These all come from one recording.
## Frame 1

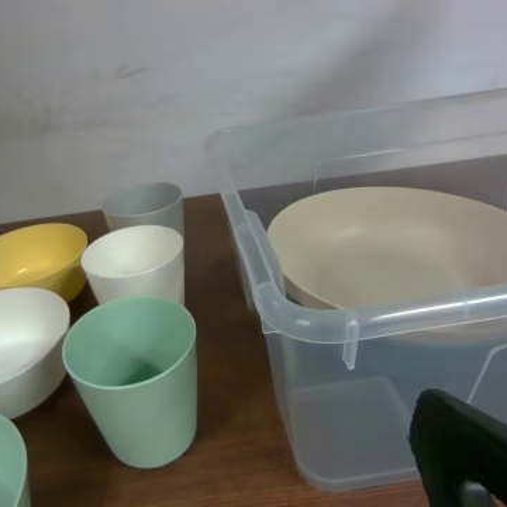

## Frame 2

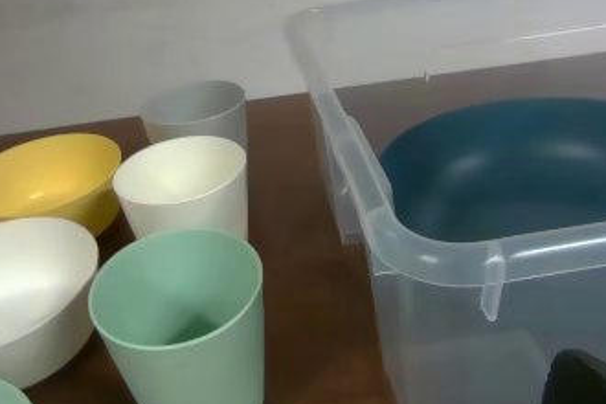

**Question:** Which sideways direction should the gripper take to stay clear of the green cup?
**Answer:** Right

